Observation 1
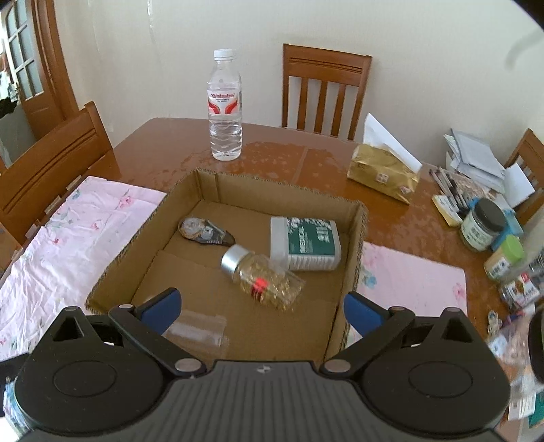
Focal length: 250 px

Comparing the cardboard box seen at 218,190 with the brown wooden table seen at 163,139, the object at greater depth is the brown wooden table.
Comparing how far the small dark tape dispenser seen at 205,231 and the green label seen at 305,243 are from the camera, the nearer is the green label.
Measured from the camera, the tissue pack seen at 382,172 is 15.6 inches away.
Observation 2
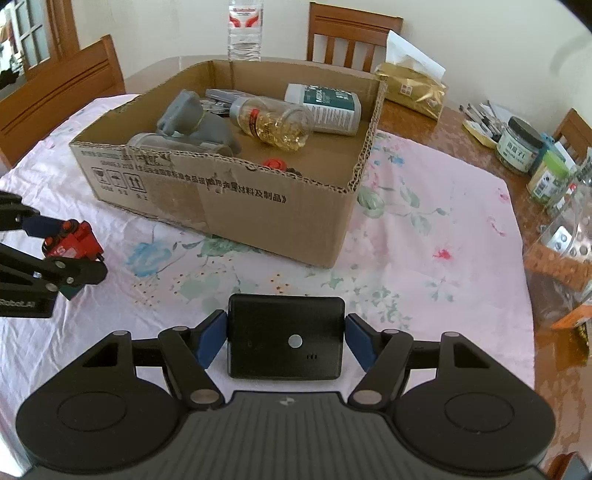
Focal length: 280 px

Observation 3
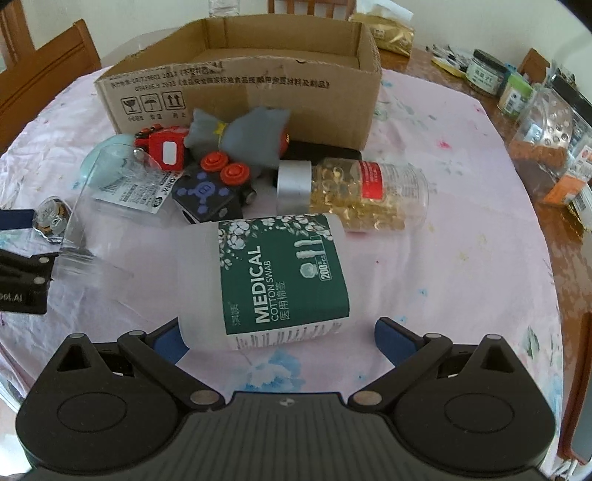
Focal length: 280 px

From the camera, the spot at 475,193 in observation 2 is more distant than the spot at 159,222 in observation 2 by 1.9 inches.
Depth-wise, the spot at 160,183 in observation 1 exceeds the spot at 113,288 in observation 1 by 7.9 inches.
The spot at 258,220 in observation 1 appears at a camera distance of 14.4 inches.
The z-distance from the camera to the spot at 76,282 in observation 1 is 11.7 inches.
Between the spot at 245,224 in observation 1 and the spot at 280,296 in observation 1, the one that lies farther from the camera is the spot at 245,224 in observation 1.
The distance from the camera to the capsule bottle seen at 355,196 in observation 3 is 5.8 inches.
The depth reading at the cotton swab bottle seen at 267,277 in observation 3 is 4.7 inches.
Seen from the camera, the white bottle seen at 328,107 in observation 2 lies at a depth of 9.8 inches.
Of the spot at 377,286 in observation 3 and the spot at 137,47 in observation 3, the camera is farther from the spot at 137,47 in observation 3.
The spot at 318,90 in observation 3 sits 6.7 inches from the camera.
